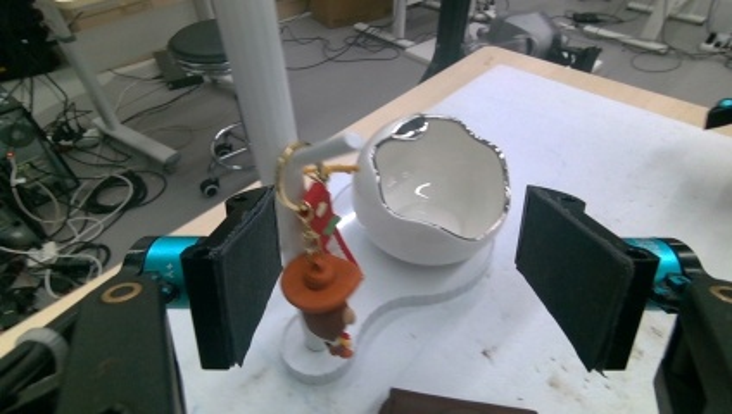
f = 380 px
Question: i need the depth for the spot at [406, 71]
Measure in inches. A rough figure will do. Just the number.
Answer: 79

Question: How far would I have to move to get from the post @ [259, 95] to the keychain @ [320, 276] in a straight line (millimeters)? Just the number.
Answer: 87

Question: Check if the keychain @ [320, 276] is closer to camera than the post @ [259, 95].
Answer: no

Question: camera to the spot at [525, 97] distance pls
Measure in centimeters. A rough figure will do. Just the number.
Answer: 58

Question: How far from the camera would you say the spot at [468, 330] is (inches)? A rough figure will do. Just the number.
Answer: 12

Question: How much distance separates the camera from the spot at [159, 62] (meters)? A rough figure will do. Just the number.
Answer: 1.98

